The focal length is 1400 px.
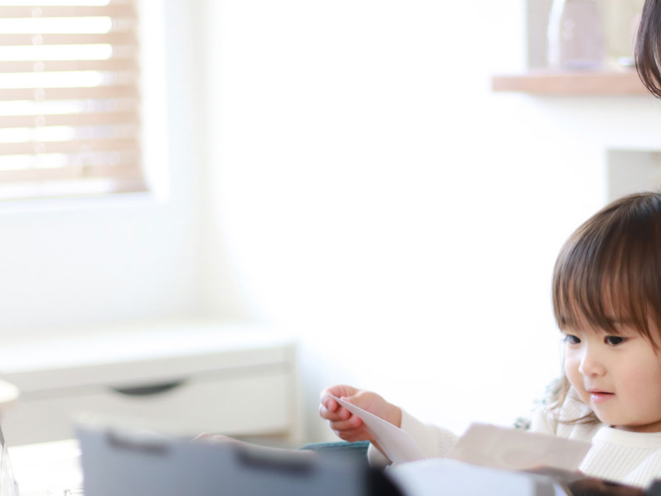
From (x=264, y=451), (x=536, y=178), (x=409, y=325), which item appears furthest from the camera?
(x=409, y=325)

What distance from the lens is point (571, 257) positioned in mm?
1114

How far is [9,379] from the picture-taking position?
2.57m

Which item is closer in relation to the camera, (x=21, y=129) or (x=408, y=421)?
(x=408, y=421)

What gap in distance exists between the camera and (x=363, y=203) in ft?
8.80

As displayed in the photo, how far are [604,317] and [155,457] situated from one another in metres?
0.68

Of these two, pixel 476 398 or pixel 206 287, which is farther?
pixel 206 287

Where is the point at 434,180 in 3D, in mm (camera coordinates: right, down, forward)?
(183, -119, 2474)

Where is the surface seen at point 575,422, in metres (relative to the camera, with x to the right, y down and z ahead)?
(0.21, 0.15, 1.18)

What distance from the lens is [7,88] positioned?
2.96 m

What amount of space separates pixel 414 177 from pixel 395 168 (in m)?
0.06

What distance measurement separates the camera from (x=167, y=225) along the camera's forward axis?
3171 millimetres

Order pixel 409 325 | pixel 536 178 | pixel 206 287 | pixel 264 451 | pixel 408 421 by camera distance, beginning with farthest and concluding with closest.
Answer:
pixel 206 287 → pixel 409 325 → pixel 536 178 → pixel 408 421 → pixel 264 451

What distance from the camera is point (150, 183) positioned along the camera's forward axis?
10.5 feet

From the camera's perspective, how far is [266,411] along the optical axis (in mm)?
2846

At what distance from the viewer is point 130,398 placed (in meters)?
2.69

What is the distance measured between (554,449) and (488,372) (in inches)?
64.8

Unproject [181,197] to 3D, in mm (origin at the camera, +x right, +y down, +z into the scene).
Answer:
(-341, -114, 3179)

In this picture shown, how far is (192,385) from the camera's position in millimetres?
2748

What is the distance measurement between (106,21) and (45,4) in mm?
170

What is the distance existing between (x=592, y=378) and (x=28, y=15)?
84.1 inches

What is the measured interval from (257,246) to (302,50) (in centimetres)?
46

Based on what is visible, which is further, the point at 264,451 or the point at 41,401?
the point at 41,401
